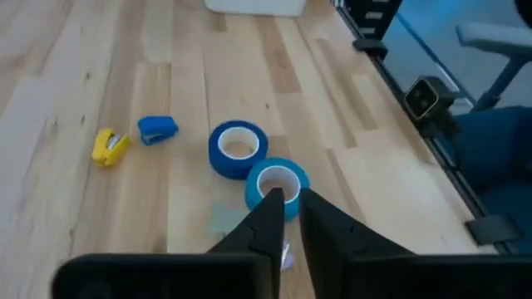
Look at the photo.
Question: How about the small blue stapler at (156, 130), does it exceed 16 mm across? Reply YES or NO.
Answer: YES

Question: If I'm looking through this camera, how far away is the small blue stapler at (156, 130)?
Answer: 28.4 cm

